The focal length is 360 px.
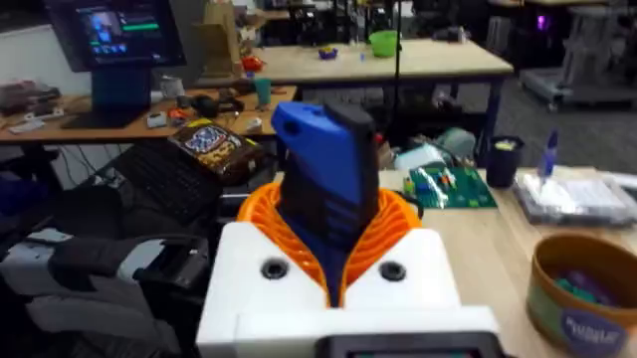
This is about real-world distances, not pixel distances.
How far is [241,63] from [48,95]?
0.972 m

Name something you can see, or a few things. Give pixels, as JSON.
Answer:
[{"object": "screwdriver", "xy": [323, 164]}]

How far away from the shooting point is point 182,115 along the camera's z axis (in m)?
1.515

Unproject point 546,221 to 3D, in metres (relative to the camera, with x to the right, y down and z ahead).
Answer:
(0.446, 0.094, 0.723)

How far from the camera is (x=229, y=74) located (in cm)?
206.8

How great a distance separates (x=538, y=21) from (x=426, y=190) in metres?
4.130

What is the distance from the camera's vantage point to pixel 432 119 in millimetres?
2275

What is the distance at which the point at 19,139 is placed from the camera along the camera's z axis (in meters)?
1.387

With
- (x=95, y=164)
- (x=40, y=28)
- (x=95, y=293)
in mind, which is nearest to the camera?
(x=95, y=293)

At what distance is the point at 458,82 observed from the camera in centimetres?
204.3

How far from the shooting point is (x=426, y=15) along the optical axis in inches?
187.66

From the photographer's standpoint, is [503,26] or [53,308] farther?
[503,26]

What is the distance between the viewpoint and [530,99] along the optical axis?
3659mm

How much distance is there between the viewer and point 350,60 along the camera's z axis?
2300 millimetres

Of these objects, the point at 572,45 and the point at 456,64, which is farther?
the point at 572,45

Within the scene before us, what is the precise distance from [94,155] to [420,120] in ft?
7.337

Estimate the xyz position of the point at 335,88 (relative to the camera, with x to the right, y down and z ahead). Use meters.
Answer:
(0.073, -0.475, 2.011)

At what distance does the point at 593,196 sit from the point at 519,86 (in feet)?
12.646
